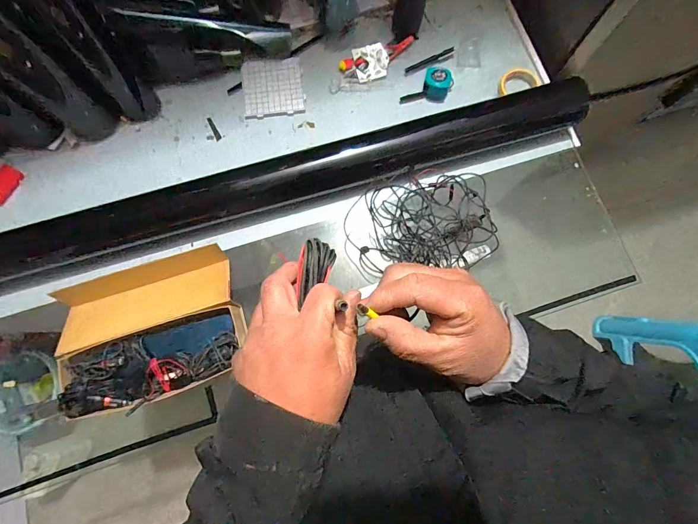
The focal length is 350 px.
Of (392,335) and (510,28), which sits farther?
(510,28)

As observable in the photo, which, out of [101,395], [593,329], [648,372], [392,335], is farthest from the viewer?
[593,329]

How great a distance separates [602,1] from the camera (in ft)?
2.422

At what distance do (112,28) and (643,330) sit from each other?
1802mm

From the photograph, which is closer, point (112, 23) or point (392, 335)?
point (392, 335)

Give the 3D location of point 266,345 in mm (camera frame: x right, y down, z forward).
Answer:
(-61, 61, 257)

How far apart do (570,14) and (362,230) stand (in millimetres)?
700

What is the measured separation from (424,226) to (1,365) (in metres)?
1.452

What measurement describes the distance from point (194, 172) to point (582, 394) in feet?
2.879

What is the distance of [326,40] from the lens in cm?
85.9

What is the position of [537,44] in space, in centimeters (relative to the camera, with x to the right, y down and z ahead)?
(49.3, -56.8, 91.3)

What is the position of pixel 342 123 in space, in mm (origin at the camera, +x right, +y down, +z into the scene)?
(-17, -347, 876)

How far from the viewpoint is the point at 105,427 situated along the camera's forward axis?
139.8cm

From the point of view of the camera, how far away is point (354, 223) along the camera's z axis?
809mm

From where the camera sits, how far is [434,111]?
87.3 cm

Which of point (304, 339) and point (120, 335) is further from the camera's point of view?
point (120, 335)

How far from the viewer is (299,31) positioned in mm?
868

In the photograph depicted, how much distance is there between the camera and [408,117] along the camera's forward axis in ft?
2.871

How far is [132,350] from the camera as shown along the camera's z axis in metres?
0.711

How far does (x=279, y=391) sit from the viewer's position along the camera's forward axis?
9.68 inches

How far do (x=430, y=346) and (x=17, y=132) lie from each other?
103.9 centimetres

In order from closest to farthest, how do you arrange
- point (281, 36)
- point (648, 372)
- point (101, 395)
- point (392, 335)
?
point (392, 335) < point (101, 395) < point (281, 36) < point (648, 372)

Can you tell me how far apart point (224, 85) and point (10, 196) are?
0.562m
